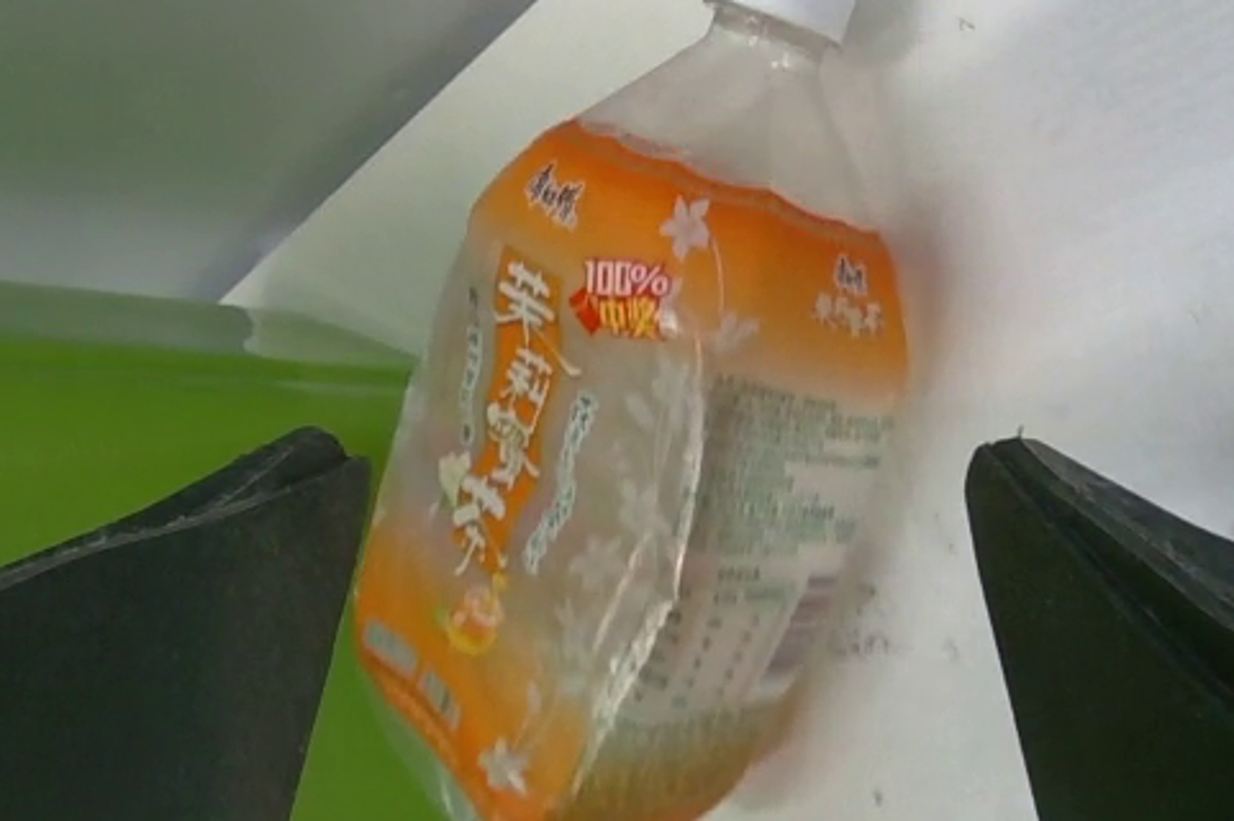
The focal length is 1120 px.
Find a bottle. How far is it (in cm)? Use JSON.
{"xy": [627, 504], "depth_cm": 21.3}
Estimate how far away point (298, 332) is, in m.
0.42
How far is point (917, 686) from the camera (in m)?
0.23
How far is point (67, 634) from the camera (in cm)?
8.0
